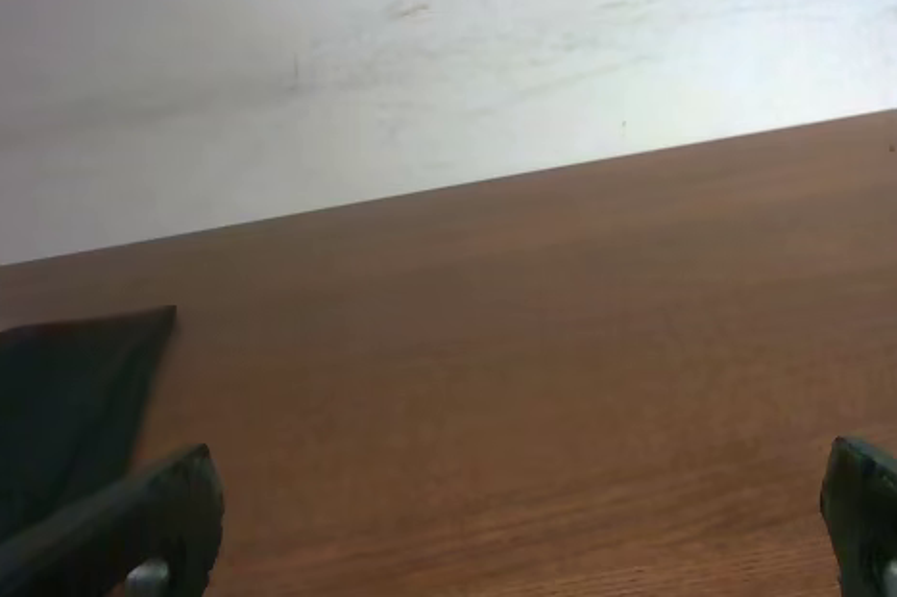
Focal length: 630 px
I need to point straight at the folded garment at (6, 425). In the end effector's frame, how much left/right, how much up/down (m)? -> 0.310 m left, then 0.183 m down
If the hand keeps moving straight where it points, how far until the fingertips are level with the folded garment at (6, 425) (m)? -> about 0.214 m
